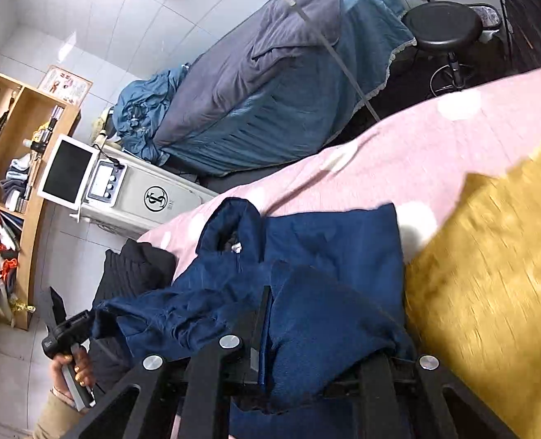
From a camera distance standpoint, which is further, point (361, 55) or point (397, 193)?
point (361, 55)

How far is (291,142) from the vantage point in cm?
110.6

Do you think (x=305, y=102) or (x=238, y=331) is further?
(x=305, y=102)

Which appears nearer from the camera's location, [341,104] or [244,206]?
[244,206]

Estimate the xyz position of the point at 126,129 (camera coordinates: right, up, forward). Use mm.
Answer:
(-1082, 677, 1586)

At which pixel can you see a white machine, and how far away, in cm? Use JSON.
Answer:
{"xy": [146, 197], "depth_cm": 132.0}

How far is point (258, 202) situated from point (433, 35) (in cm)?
79.0

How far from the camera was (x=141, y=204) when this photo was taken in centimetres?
129.7

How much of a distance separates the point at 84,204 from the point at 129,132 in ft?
2.439

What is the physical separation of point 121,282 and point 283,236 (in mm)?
547

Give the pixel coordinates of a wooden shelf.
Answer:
(3, 147)

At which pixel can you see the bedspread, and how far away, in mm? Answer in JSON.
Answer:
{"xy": [434, 156], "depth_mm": 251}

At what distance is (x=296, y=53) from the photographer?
0.578m

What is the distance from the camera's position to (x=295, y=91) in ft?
2.469

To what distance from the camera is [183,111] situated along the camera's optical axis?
125.8 centimetres

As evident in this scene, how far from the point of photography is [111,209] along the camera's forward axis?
1.179 metres

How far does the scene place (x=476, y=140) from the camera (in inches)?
8.20

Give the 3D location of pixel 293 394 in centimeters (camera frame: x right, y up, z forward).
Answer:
(0.7, -5.6, 6.7)

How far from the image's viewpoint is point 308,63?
0.614 metres

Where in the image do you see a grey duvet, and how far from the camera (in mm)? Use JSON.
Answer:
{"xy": [225, 79], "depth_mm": 840}

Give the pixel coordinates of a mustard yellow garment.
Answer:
(516, 291)

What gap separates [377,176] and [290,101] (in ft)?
2.039

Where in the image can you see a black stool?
(442,24)
